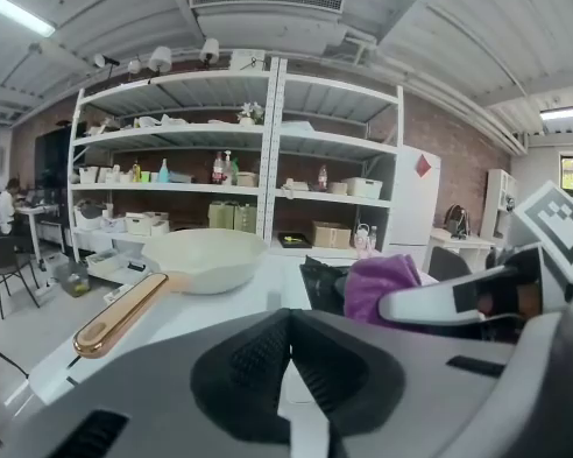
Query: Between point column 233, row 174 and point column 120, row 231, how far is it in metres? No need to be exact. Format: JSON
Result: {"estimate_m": 1.1}
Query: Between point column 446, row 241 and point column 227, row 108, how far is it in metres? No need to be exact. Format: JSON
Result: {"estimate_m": 2.7}
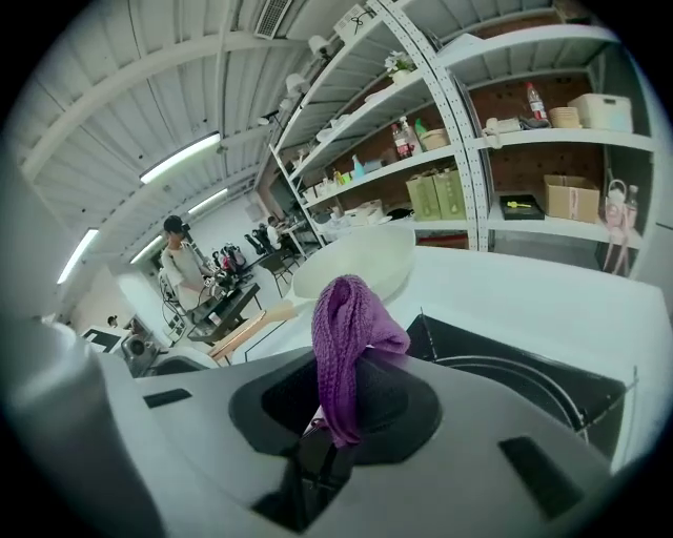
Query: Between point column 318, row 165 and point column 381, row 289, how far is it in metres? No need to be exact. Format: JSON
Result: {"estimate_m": 2.1}
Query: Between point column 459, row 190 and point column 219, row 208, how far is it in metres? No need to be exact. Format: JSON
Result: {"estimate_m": 6.2}
